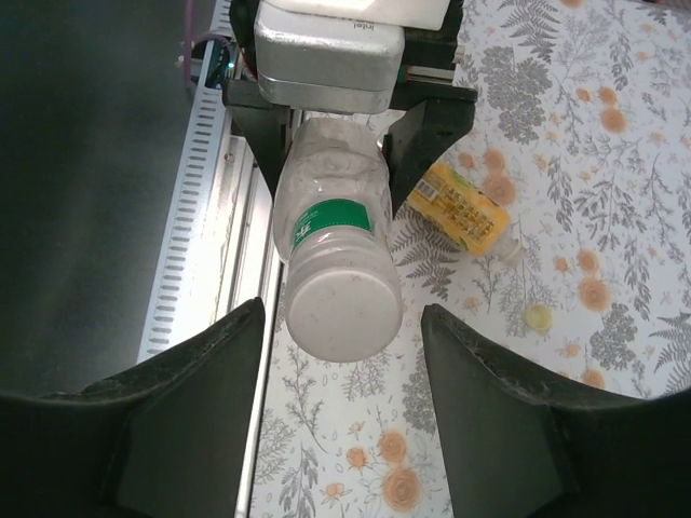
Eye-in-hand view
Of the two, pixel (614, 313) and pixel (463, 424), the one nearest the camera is pixel (463, 424).
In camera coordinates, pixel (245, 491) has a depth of 409 mm.
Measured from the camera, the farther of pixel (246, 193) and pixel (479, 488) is pixel (246, 193).
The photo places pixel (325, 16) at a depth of 115 mm.
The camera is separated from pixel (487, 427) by 77 mm.
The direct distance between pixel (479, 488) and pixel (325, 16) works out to 120 mm.
